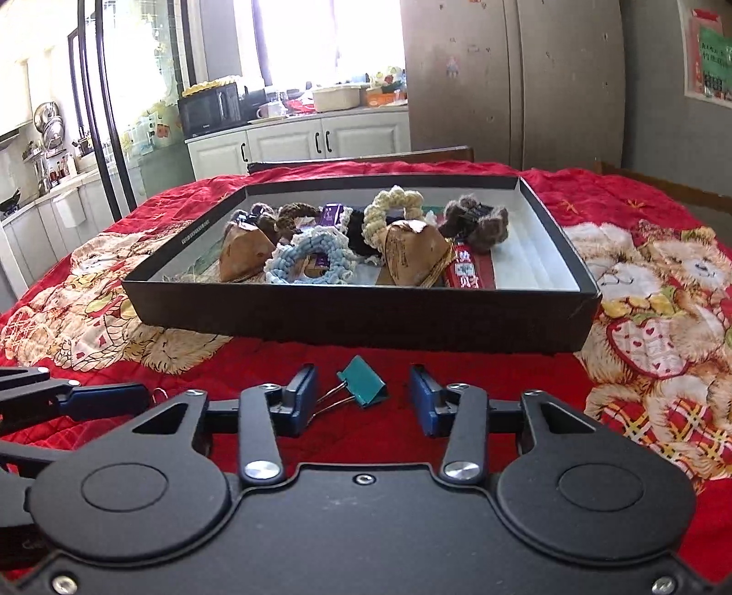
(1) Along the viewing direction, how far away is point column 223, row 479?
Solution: ~5.0 centimeters
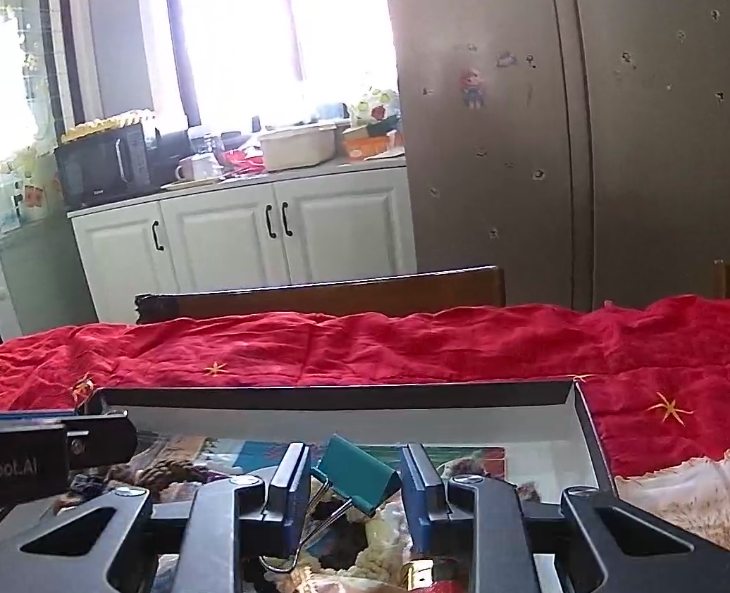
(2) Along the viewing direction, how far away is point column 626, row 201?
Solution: ~115.0 centimeters
